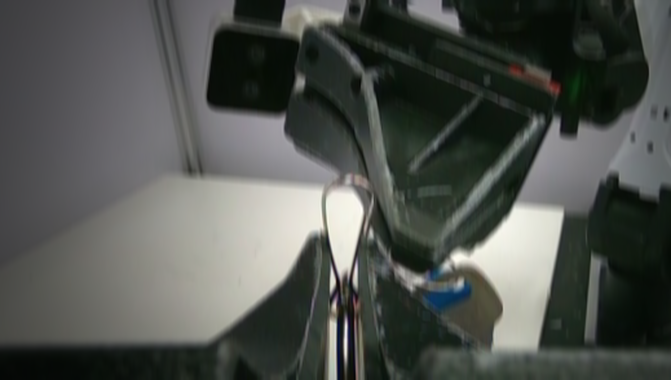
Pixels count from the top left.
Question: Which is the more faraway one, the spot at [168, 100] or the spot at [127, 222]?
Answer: the spot at [168, 100]

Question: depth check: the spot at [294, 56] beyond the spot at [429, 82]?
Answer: yes

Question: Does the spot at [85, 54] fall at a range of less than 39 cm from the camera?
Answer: no

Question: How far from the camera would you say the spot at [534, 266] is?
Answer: ~65 cm

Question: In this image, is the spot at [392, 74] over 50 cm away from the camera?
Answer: no

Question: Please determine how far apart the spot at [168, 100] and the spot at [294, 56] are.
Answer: ~81 cm

